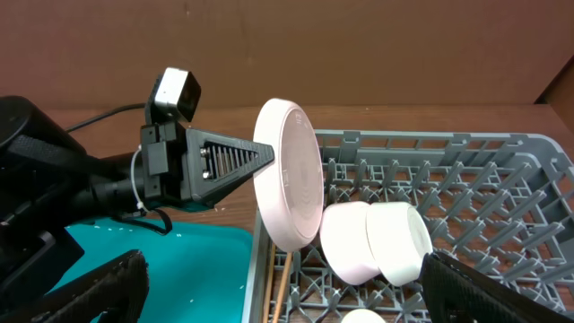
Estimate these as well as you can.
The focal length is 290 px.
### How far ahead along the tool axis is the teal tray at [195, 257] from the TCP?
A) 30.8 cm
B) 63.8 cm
A

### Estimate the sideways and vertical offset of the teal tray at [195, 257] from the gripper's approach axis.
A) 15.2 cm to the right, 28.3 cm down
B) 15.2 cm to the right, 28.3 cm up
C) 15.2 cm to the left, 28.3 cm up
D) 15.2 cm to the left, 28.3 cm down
D

